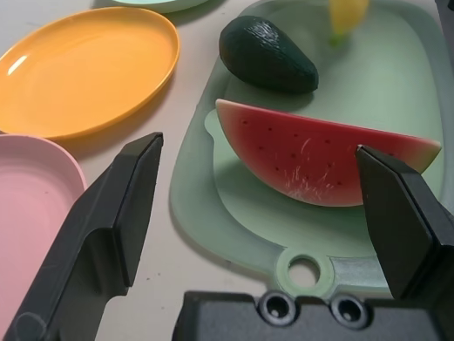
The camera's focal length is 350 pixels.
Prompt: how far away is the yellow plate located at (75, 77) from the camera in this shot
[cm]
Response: about 36.8 cm

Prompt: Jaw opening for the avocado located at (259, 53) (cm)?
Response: about 5.4 cm

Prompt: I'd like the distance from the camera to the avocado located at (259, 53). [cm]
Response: about 29.0 cm

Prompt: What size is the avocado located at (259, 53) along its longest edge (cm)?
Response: about 8.8 cm

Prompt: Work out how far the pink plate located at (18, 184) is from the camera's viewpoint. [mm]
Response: about 279 mm

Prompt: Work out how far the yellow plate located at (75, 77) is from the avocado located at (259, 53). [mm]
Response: about 206 mm

